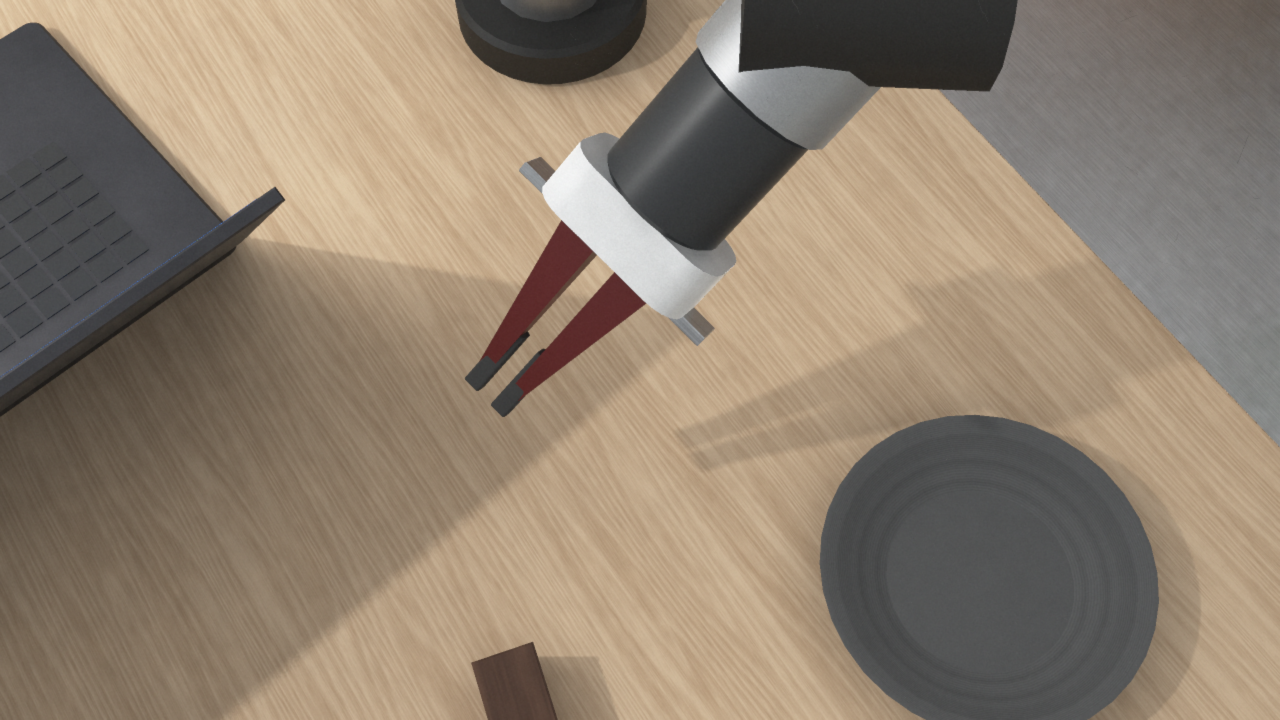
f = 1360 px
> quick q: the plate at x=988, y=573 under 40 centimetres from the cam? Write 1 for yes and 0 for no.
0
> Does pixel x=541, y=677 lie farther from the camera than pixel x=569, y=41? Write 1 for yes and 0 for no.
0
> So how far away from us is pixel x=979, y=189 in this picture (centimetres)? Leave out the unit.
87.9
